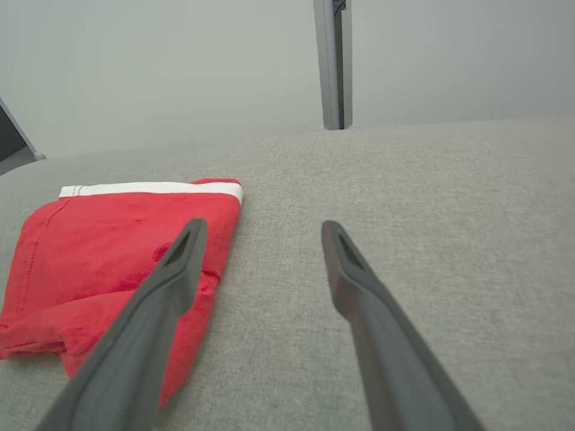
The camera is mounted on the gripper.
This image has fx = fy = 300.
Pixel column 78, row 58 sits 673 mm from the camera.
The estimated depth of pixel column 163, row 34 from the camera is 611 mm.
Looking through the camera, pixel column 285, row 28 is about 575 mm away.
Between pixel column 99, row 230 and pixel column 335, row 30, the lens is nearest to pixel column 99, row 230.
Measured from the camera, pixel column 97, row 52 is 655 mm away.
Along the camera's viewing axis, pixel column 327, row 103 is 660 mm out.
